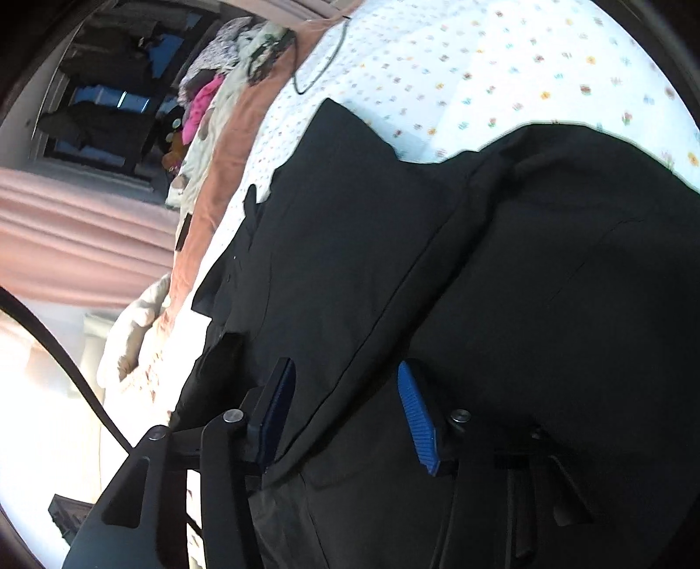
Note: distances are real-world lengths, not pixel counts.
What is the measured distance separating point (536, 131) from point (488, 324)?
12.9cm

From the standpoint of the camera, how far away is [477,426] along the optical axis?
0.065 metres

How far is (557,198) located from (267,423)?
0.173 m

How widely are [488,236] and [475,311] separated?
4.2cm

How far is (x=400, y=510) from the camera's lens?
0.134 m

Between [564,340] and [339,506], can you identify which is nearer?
[564,340]

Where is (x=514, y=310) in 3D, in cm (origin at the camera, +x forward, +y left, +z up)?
(12.4, -8.9, -0.7)

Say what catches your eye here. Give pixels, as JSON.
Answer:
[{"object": "garment", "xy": [393, 263]}]

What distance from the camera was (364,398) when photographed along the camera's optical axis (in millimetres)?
182

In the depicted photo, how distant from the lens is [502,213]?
5.15 inches

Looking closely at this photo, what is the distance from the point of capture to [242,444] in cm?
6.5

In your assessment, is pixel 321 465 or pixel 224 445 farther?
pixel 321 465

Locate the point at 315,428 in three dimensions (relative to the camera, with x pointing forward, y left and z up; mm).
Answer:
(191, 21, -100)

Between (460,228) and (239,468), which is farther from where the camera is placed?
(460,228)

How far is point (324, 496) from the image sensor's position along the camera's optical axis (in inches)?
7.37

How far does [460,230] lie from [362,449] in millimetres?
155

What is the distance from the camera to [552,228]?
110mm

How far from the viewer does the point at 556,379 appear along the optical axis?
10.0 centimetres
